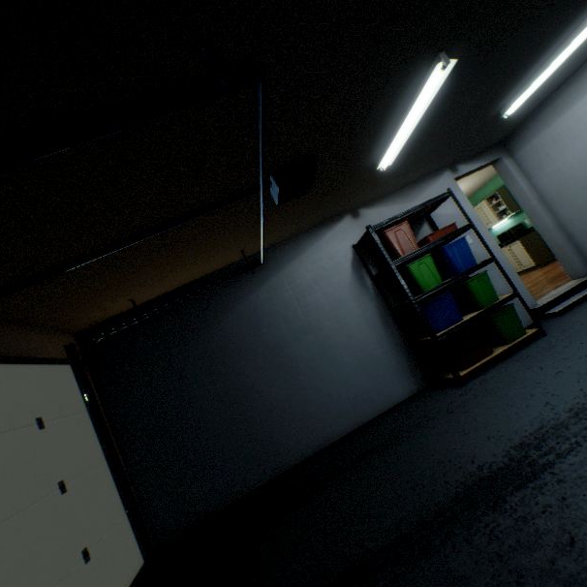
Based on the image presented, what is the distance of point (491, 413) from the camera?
2.42 metres

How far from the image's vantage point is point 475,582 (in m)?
1.23

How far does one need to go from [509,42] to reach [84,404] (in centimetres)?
492

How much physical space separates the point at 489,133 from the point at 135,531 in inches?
242

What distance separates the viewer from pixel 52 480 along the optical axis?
2293mm

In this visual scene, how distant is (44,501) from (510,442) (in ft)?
10.4

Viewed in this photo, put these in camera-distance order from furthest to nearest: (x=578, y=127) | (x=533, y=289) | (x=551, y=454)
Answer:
(x=533, y=289), (x=578, y=127), (x=551, y=454)

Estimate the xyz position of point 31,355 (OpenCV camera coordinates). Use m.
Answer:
(-2.33, 0.55, 2.74)

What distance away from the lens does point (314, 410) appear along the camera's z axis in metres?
3.64

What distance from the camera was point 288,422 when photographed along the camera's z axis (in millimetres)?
3584

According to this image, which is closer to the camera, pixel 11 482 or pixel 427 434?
pixel 11 482

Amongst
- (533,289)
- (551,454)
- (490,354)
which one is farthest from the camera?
(533,289)

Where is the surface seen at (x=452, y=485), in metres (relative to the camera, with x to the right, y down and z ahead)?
(0.94, 1.14, 1.84)

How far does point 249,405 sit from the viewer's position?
3.59 m

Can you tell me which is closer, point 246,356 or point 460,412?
point 460,412

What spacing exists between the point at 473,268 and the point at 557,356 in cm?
119

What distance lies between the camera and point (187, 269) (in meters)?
3.46

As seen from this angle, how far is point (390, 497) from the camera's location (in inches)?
79.9

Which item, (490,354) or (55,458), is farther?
(490,354)

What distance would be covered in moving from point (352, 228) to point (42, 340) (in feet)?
12.2

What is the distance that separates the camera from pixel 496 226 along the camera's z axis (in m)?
8.47

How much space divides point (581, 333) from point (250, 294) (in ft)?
11.4

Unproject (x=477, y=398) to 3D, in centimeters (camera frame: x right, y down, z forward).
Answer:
(165, 95, 280)
